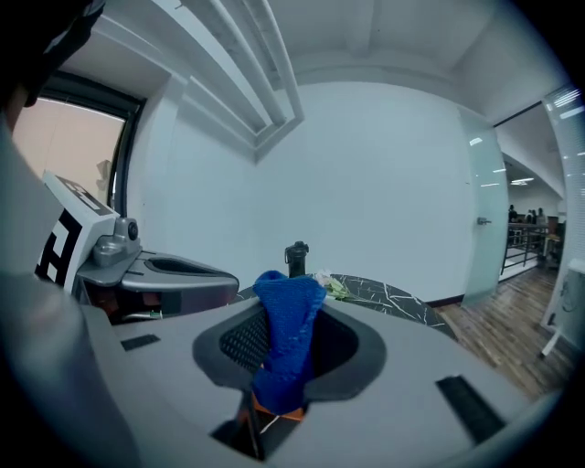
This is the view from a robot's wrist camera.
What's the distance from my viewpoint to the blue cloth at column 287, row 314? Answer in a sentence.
The blue cloth at column 287, row 314 lies at roughly 8.0 cm from the camera.

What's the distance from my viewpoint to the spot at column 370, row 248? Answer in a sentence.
The spot at column 370, row 248 lies at roughly 110.9 cm from the camera.

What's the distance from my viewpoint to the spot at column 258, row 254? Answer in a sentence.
The spot at column 258, row 254 lies at roughly 135.7 cm from the camera.

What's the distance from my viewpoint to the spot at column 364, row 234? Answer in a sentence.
The spot at column 364, row 234 lies at roughly 111.4 cm from the camera.

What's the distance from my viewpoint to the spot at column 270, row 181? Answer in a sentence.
The spot at column 270, row 181 lies at roughly 129.3 cm from the camera.

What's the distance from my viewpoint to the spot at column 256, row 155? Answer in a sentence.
The spot at column 256, row 155 lies at roughly 132.3 cm from the camera.

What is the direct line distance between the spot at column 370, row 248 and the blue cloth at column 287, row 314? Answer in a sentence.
The direct distance between the spot at column 370, row 248 and the blue cloth at column 287, row 314 works out to 123.9 cm.

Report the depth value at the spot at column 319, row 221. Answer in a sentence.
The range from the camera to the spot at column 319, row 221 is 119.2 cm.

